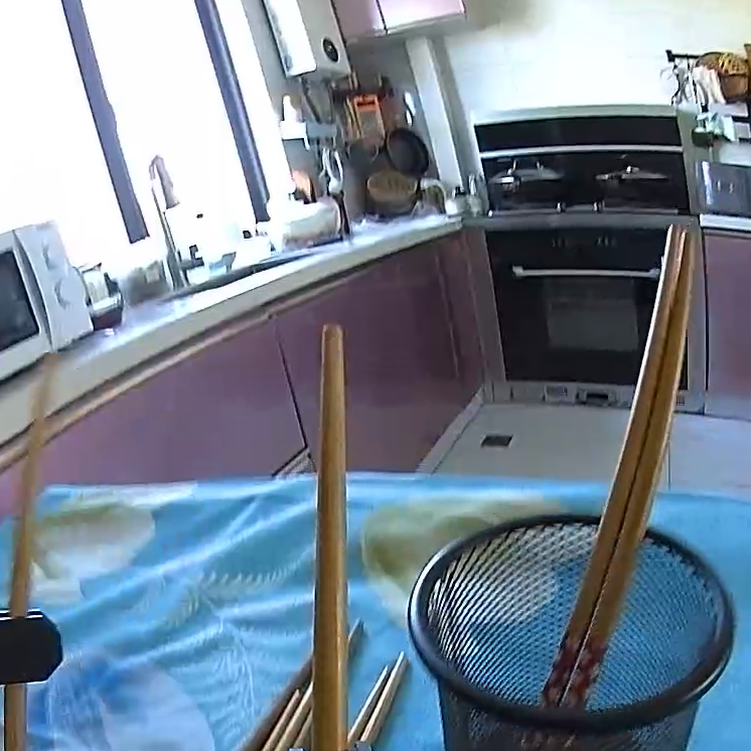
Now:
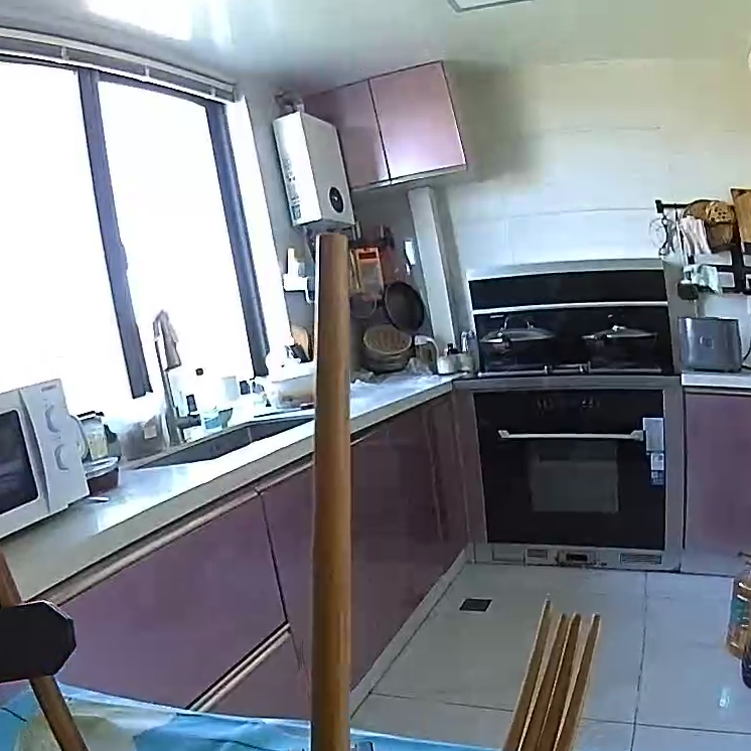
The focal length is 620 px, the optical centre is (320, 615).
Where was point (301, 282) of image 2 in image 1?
[299, 129]
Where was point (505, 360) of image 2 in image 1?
[516, 200]
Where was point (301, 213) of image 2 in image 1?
[294, 65]
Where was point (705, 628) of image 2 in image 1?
[732, 467]
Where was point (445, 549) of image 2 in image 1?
[462, 386]
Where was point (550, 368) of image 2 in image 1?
[562, 207]
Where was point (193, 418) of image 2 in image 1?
[196, 261]
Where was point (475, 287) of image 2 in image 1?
[481, 131]
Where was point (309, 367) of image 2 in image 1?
[313, 210]
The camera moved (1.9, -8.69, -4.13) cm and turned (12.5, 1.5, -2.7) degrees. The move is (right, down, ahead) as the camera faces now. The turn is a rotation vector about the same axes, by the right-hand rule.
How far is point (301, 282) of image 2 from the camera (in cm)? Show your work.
In image 1: (299, 129)
Lens distortion: too large to triangulate
Depth ≈ 220.8 cm
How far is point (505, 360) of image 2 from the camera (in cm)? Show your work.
In image 1: (516, 200)
Lens distortion: too large to triangulate
Depth ≈ 228.4 cm
